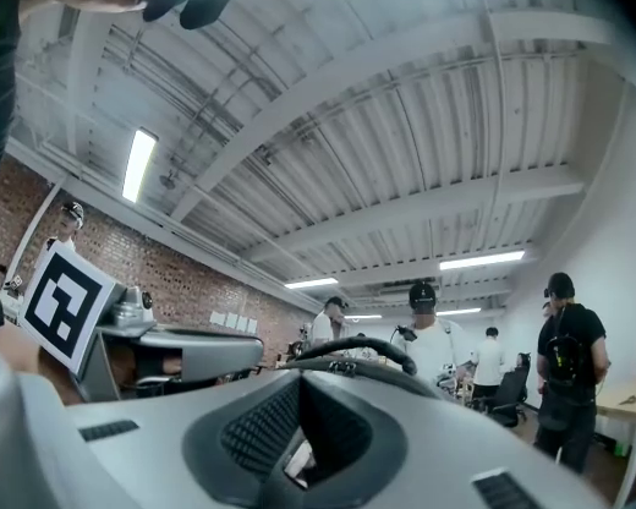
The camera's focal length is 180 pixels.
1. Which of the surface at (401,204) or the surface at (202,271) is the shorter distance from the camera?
the surface at (401,204)
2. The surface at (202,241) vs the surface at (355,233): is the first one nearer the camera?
nope
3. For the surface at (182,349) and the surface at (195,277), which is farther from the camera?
the surface at (195,277)
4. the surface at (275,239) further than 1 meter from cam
yep
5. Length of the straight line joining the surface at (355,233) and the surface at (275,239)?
1.47 meters
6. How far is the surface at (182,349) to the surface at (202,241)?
3.63 meters
